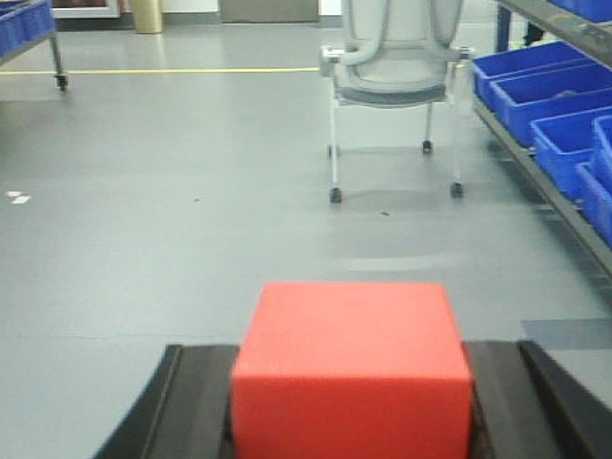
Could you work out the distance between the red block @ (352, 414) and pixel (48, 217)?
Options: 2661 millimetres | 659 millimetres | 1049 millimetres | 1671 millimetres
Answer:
2661 millimetres
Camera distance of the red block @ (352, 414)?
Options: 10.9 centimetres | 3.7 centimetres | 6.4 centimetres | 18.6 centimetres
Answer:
10.9 centimetres
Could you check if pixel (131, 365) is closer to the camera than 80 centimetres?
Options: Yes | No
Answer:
No
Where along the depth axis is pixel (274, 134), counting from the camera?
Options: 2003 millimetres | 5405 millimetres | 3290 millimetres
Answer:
3290 millimetres
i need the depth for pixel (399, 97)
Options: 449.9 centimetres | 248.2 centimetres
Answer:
248.2 centimetres
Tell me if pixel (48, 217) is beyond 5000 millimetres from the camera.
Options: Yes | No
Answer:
No
